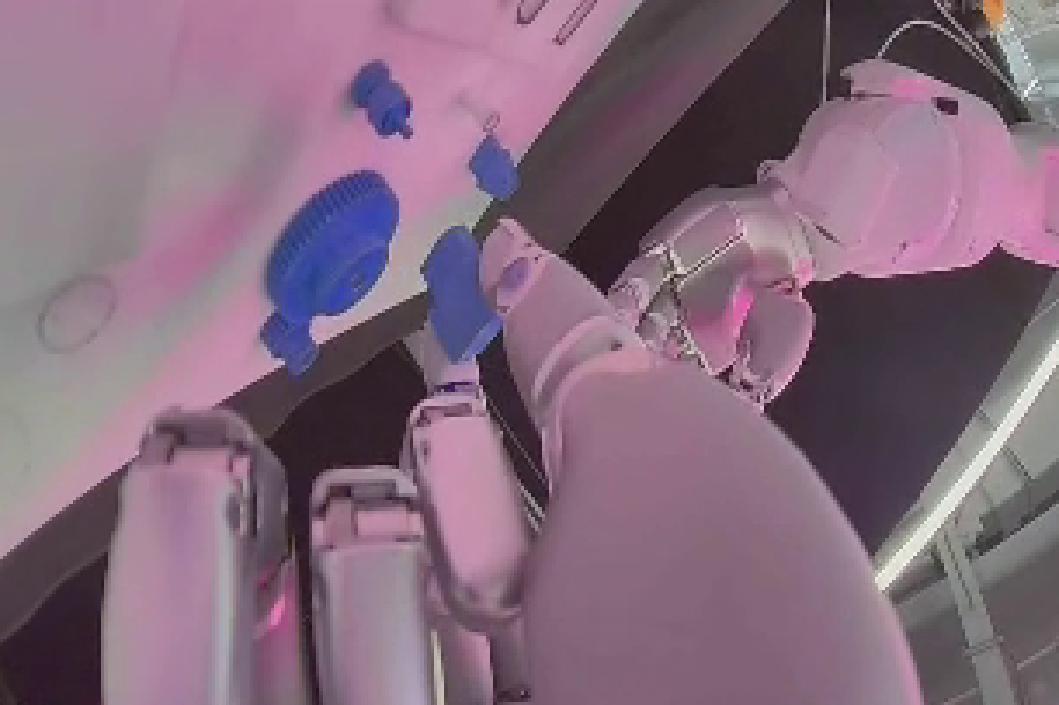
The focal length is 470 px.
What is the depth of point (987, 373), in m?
1.089
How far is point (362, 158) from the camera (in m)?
0.153
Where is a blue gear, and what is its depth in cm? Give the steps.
Pixel: (328, 244)
Endpoints: (275, 309), (390, 194)
Span in pixels = √((390 − 275)² + (309 − 194)²) = 163 px
Real span ≈ 5.8 cm
Depth = focal length × real span ÷ span in pixels = 470 × 5.8 ÷ 163 = 16.7 cm
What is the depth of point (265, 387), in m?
0.224
